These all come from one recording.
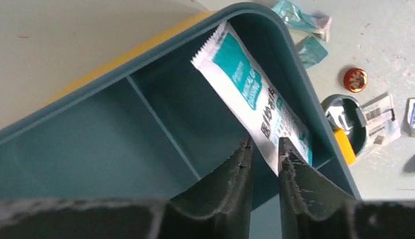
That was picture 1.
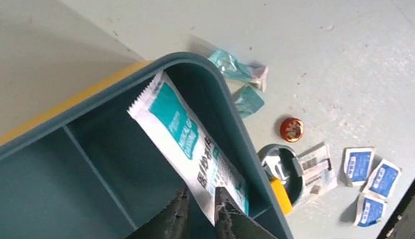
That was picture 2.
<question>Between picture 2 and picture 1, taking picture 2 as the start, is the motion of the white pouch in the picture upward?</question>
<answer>Yes</answer>
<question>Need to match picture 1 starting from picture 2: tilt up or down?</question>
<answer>Down</answer>
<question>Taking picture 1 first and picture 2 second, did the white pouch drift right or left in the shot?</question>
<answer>Left</answer>
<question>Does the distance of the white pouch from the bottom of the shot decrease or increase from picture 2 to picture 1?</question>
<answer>Increase</answer>
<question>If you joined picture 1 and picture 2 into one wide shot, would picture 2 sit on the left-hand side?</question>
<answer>No</answer>
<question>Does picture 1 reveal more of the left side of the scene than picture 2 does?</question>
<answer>Yes</answer>
